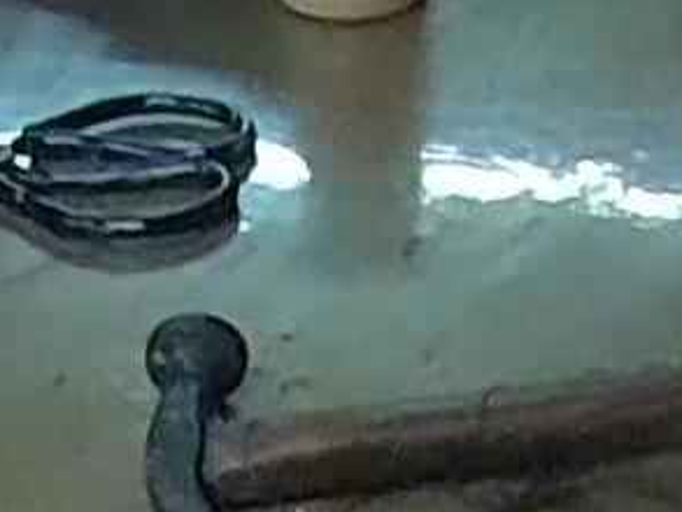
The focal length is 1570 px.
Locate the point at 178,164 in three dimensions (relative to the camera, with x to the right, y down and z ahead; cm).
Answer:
(-6.8, -3.8, 65.4)

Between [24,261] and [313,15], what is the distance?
0.796 feet

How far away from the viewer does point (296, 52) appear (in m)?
0.802

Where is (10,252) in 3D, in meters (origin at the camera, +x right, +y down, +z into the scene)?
(-0.127, -0.002, 0.607)

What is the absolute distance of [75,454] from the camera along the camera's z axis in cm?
51.7

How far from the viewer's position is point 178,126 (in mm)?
676

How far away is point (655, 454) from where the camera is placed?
492 millimetres

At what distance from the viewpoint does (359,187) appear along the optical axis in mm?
625

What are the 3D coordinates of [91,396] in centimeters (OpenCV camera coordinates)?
(-8.4, 4.7, 53.8)

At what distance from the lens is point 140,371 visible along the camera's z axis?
1.763 ft

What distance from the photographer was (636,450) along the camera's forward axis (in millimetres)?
492

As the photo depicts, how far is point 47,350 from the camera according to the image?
0.558 meters

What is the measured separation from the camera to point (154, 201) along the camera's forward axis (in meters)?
0.637
